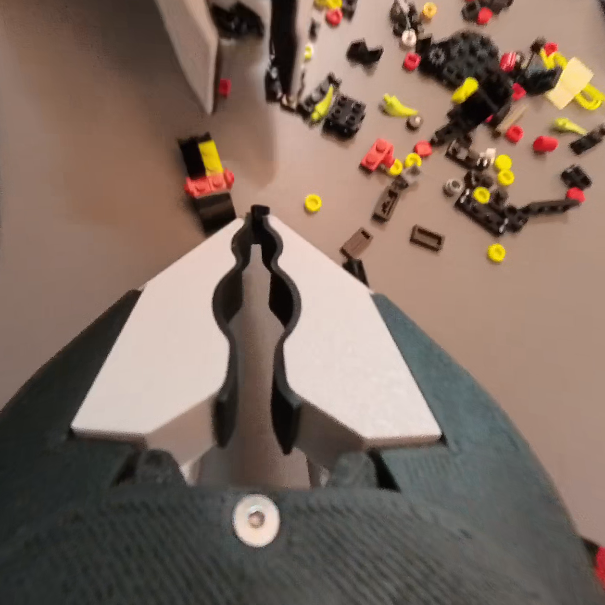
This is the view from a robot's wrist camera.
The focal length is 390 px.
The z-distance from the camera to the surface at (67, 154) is 6.4 in.
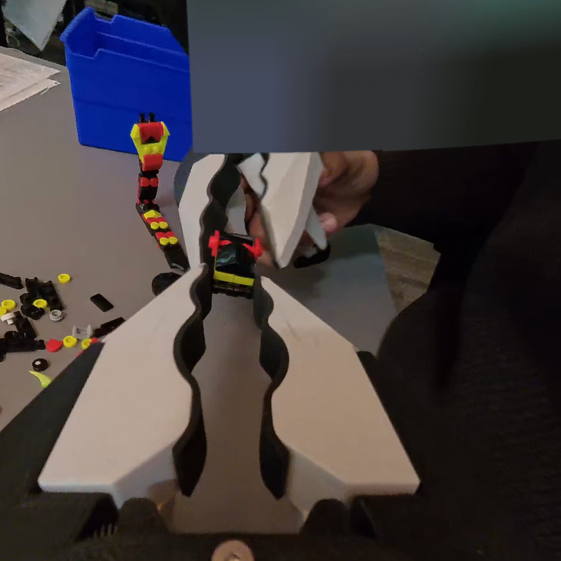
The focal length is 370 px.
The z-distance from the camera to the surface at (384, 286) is 15.5 in.
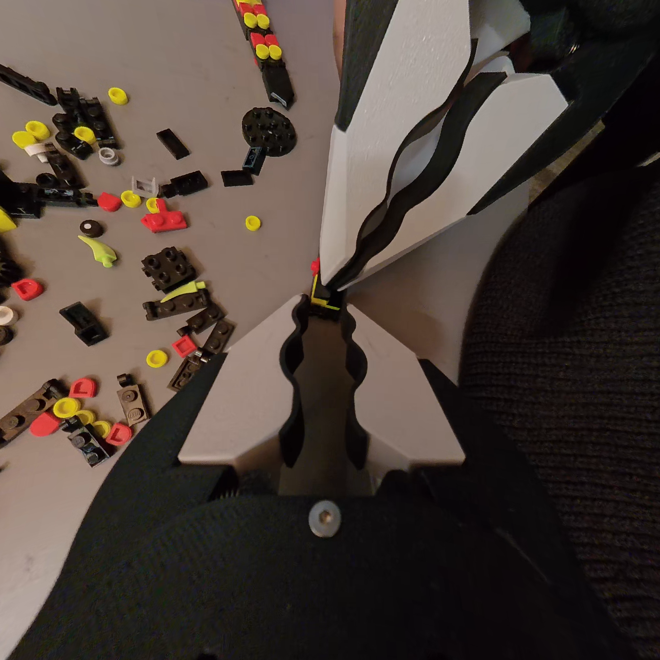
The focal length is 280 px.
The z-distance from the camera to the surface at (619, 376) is 4.9 in.
